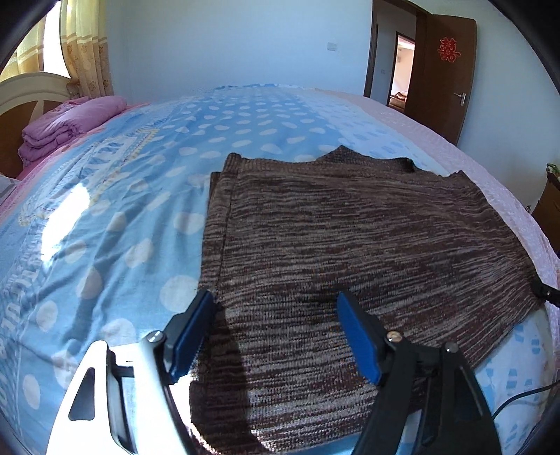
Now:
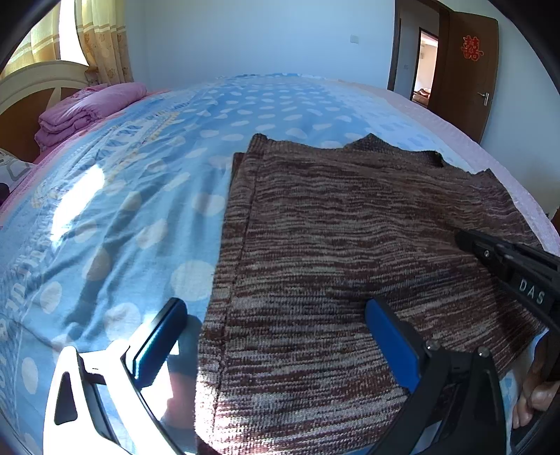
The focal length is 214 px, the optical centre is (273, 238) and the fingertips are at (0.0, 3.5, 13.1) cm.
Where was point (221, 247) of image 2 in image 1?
[202, 264]
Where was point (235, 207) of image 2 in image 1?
[212, 226]
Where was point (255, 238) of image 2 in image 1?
[231, 254]
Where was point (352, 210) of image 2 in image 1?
[321, 220]
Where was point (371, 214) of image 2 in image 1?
[338, 224]
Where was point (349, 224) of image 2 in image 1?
[318, 234]
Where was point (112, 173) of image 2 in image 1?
[97, 193]
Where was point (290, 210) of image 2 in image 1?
[262, 225]
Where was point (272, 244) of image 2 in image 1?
[246, 259]
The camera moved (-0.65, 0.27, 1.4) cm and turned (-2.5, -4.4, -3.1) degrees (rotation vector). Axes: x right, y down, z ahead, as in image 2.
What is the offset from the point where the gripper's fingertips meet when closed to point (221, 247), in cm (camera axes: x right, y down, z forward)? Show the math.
Match in image 1: (202, 264)
Lens distortion: small
Without the rotation = (202, 264) rotated by (2.5, 4.4, 3.1) degrees = (219, 251)
Parallax in y = 251 - 247 = 4 px, too small to triangulate
Estimated depth: about 12.9 cm
Right of the camera = (x - centre x) * depth / focal length = (221 - 273) * 12.9 / 214 = -3.1 cm
Down from the camera = (y - centre y) * depth / focal length = (247 - 238) * 12.9 / 214 = 0.5 cm
Offset = (right, down, depth) - fingertips = (-3.1, 0.5, 12.9) - (0.0, 3.5, 13.1) = (-3.1, -3.0, -0.2) cm
If I closed now, would that point be between the fingertips? no
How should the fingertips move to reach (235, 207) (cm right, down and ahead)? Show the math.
Match in image 1: (212, 226)
Lens distortion: small
Without the rotation = (212, 226) rotated by (2.5, 4.4, 3.1) degrees = (230, 214)
Parallax in y = 214 - 207 = 7 px, too small to triangulate
Estimated depth: about 15.0 cm
Right of the camera = (x - centre x) * depth / focal length = (235 - 273) * 15.0 / 214 = -2.7 cm
Down from the camera = (y - centre y) * depth / focal length = (207 - 238) * 15.0 / 214 = -2.2 cm
Offset = (right, down, depth) - fingertips = (-2.7, -2.2, 15.0) - (0.0, 3.5, 13.1) = (-2.7, -5.7, 1.9) cm
If I closed now, would that point be between the fingertips? no
